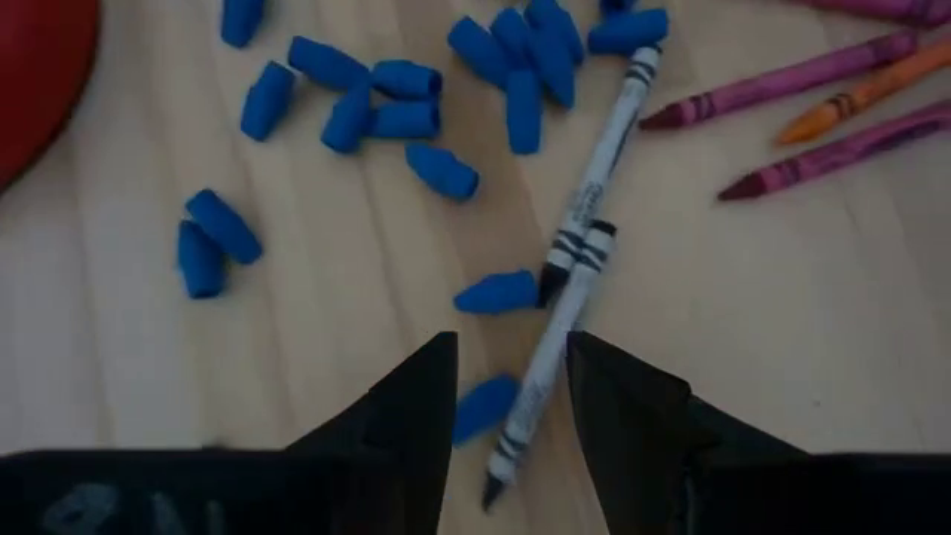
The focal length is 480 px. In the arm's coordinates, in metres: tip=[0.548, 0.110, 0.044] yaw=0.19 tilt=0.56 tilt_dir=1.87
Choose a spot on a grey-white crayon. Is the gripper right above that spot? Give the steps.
Grey-white crayon: pixel (538, 378)
Going straight down, the gripper lands at: (522, 360)
Offset right in the image ≈ 0.005 m
Offset up in the image ≈ -0.005 m
Image right, in the arm's axes = (cos(yaw), sin(yaw)) = (cos(0.19), sin(0.19)) = (0.982, 0.189)
Image up, in the arm's axes = (-sin(yaw), cos(yaw)) = (-0.189, 0.982)
Move = offset right × image right + offset up × image up = 0.005 × (0.982, 0.189) + (-0.005) × (-0.189, 0.982) = (0.006, -0.004) m
New position = tip + move = (0.548, 0.110) + (0.006, -0.004) = (0.554, 0.106) m
Distance to move = √(0.006² + (-0.004)²) = 0.007 m
Lined up (within 0.02 m)? 0.007 < 0.02, so yes
